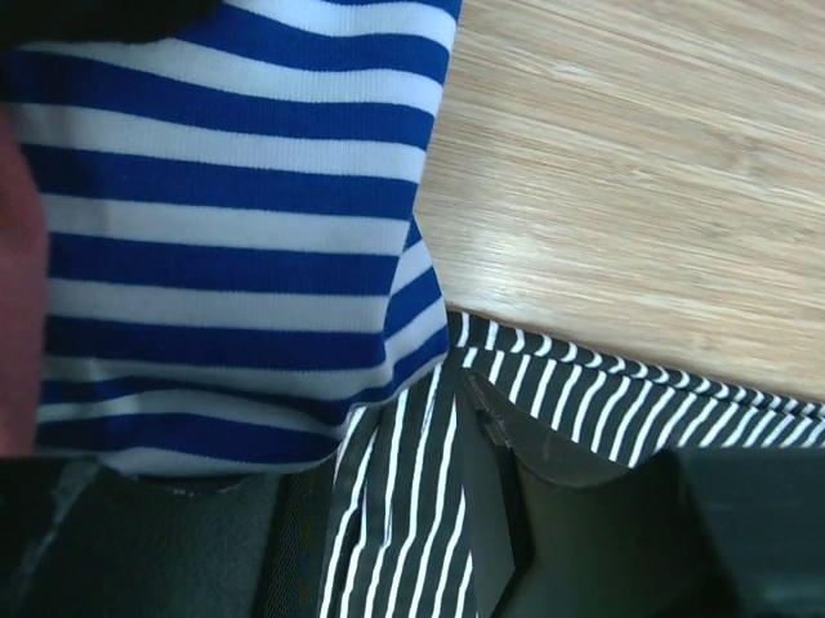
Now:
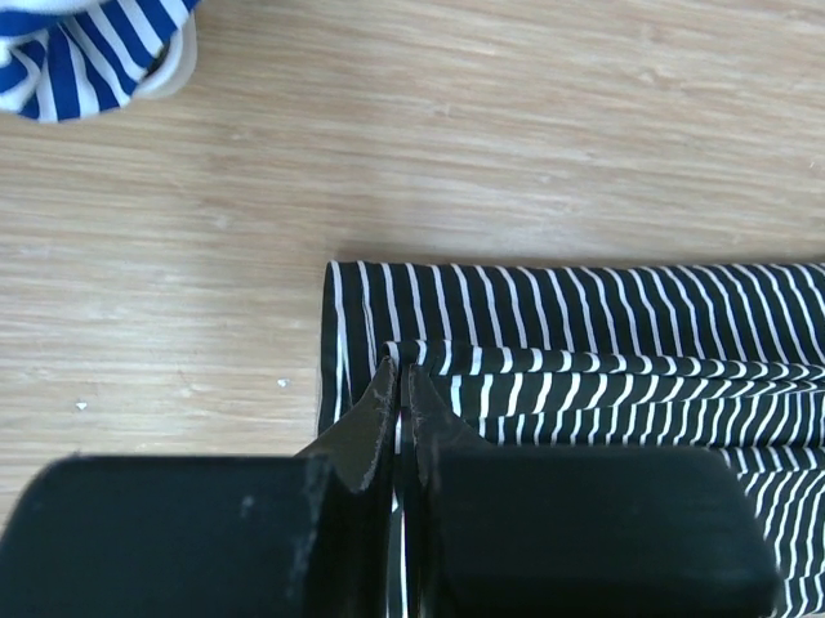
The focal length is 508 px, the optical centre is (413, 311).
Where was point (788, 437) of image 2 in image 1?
out of view
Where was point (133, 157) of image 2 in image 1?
hidden
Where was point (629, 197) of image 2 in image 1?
hidden
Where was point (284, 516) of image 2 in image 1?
on the gripper
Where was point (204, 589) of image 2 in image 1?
on the gripper
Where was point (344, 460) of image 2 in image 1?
on the gripper
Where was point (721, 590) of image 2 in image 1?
on the gripper
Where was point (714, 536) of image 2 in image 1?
on the gripper
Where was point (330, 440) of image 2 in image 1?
on the gripper
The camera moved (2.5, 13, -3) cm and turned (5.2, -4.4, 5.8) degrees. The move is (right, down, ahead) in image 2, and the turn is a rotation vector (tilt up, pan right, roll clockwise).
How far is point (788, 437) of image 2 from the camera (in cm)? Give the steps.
Match in image 1: out of view, so can't triangulate
Estimated depth ~ 25.7 cm
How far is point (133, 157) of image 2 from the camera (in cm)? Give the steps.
Match in image 1: hidden, so can't triangulate
Estimated depth ~ 18.7 cm
